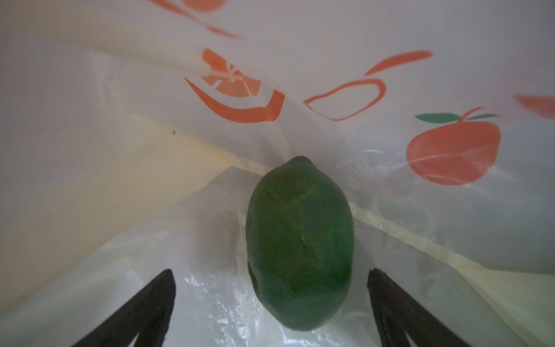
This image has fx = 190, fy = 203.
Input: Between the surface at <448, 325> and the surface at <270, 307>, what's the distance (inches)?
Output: 4.4 inches.
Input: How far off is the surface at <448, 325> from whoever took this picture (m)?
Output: 0.117 metres.
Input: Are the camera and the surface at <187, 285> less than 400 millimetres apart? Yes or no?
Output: Yes.
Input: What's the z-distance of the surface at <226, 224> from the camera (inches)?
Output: 6.5 inches.
